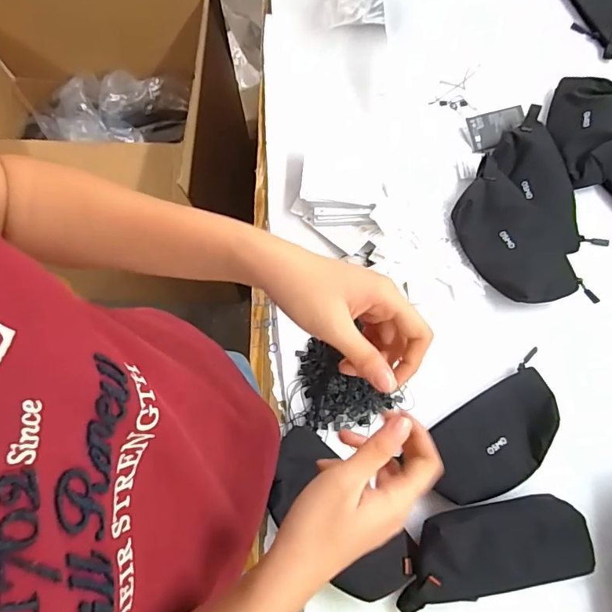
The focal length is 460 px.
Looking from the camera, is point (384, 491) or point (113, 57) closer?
point (384, 491)

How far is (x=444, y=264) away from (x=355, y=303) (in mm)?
342

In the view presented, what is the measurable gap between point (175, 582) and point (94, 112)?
1166 mm

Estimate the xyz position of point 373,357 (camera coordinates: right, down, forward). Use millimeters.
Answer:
(44, 34, 298)

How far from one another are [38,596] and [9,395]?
0.266ft

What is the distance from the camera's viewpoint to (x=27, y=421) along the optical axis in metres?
0.184

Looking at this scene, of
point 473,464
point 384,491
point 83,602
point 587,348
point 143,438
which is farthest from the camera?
point 587,348

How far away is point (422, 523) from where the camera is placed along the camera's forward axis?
479 millimetres

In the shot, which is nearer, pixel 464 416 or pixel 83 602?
pixel 83 602

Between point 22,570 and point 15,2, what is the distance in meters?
1.268

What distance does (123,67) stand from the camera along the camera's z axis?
3.898 feet

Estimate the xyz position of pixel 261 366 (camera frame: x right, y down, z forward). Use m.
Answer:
(-0.053, 0.074, 0.561)

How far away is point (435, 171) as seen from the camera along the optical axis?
0.654m

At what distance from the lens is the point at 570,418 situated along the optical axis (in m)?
0.541

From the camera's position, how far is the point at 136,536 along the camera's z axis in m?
0.250

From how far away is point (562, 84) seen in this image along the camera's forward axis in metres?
0.693

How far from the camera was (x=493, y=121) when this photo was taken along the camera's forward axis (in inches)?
26.46

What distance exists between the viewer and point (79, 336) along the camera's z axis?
214 millimetres

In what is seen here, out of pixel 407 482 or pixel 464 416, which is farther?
pixel 464 416

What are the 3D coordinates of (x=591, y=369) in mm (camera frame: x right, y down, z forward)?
(362, 80, 560)

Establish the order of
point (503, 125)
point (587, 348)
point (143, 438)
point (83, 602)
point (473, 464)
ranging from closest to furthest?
point (83, 602)
point (143, 438)
point (473, 464)
point (587, 348)
point (503, 125)

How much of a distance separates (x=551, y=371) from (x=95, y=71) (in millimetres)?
1227

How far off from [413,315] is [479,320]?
317 mm
